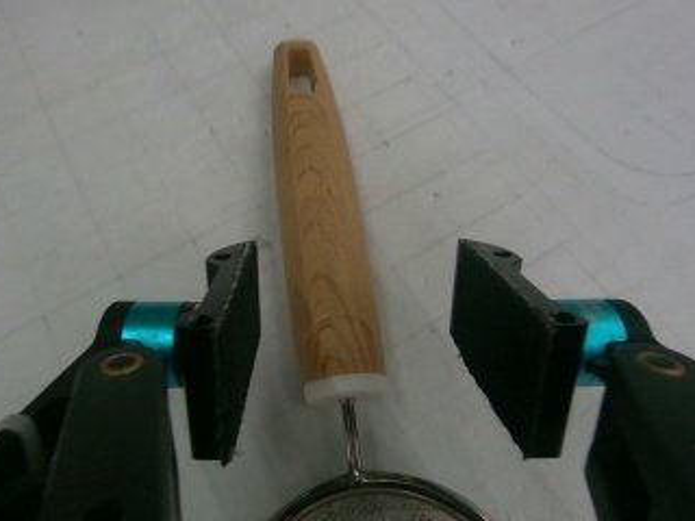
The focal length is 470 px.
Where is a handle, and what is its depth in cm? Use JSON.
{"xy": [329, 278], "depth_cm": 11.7}
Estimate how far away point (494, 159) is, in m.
0.15
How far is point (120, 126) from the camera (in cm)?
16.4
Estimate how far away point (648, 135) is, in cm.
15.5
